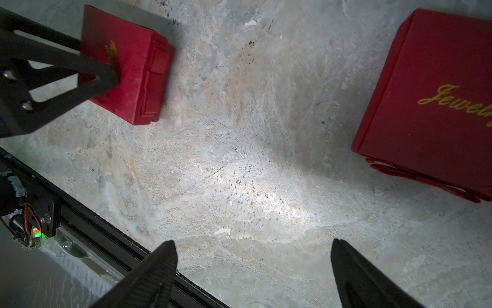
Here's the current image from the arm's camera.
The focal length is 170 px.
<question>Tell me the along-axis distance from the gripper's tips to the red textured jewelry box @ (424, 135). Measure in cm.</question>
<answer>about 3.8 cm</answer>
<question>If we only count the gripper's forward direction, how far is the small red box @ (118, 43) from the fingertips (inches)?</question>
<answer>about 5.0 in</answer>
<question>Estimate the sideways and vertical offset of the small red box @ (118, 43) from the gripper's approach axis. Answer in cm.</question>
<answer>left by 12.8 cm, up by 10.1 cm</answer>
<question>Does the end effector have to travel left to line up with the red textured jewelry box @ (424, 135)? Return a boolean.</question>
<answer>false</answer>
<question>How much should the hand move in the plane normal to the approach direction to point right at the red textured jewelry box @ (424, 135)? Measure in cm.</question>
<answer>right by 10.6 cm, up by 4.9 cm</answer>
